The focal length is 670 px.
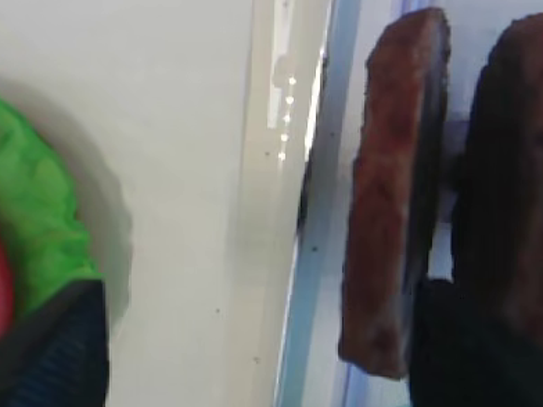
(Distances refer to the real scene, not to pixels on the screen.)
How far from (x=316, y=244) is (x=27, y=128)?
0.332ft

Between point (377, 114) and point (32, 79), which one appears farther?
point (32, 79)

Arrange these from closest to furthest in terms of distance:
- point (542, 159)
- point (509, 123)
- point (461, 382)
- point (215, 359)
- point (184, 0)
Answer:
point (461, 382)
point (542, 159)
point (509, 123)
point (184, 0)
point (215, 359)

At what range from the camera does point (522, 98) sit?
139 mm

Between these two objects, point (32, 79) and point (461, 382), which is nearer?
point (461, 382)

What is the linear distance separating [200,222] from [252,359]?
5.2 cm

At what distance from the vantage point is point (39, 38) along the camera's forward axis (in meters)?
0.23

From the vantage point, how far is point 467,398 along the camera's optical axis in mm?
96

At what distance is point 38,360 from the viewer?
0.292 ft

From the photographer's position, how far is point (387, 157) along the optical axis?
134 mm

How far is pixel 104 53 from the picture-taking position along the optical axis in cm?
22.5

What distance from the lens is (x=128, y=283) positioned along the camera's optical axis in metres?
0.24

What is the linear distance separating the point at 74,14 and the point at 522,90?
150mm

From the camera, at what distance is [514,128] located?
0.14 metres

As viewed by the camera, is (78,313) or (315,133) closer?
(78,313)

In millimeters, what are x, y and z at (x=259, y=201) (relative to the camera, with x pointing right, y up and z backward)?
(-4, 1, -229)

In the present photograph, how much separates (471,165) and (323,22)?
67 millimetres

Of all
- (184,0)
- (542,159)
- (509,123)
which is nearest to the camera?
(542,159)

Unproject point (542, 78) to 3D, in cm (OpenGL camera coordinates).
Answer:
(5.4, 2.5, -13.6)

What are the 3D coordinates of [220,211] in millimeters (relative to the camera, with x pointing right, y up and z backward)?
(-17, -3, -230)

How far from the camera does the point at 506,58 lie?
161 millimetres

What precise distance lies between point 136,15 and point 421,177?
4.72 inches

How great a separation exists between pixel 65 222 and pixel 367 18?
11.6cm
